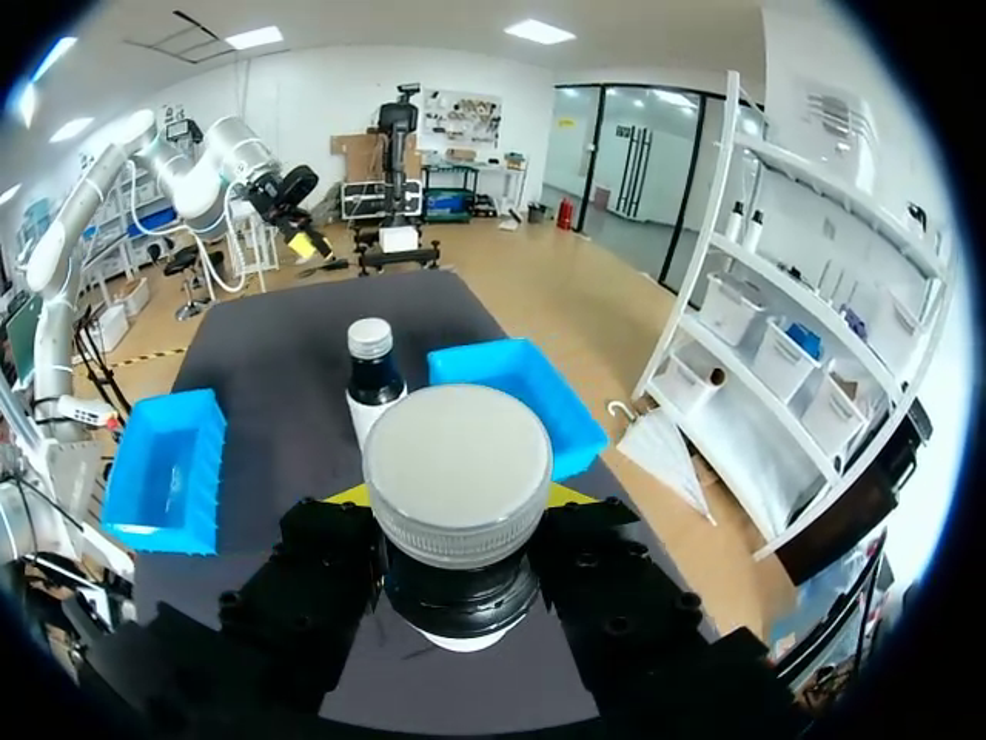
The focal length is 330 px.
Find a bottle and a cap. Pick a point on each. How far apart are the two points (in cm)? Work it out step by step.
Bottle: at (378, 386), depth ≈ 30.1 cm
Cap: at (456, 458), depth ≈ 6.9 cm
Difference across the image ≈ 8.8 cm
Depth difference = 30.1 - 6.9 = 23.2 cm
Total distance = √(difference across the image² + depth difference²) = √(8.8² + 23.2²) = 24.8 cm
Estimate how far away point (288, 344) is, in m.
0.56
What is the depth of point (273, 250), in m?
2.43
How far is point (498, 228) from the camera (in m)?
3.83
